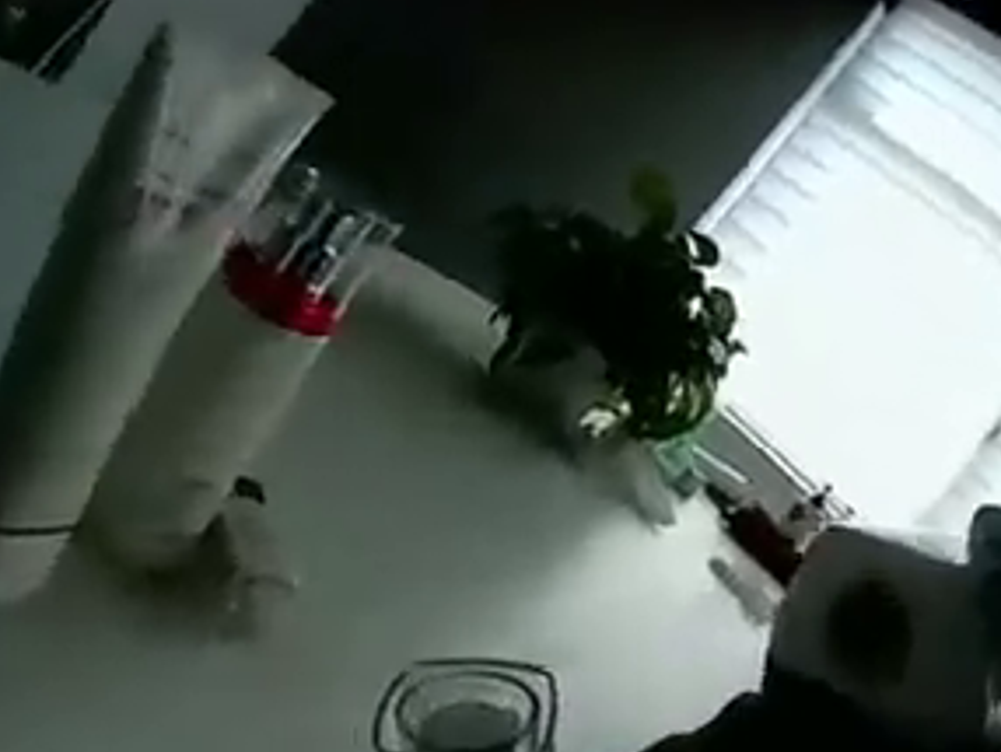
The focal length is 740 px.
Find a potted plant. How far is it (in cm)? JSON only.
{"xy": [614, 316], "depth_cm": 90.8}
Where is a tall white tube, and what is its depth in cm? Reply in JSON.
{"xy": [201, 131], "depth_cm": 15.3}
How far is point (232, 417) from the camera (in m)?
0.238
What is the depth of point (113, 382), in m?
0.181
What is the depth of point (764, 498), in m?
2.214
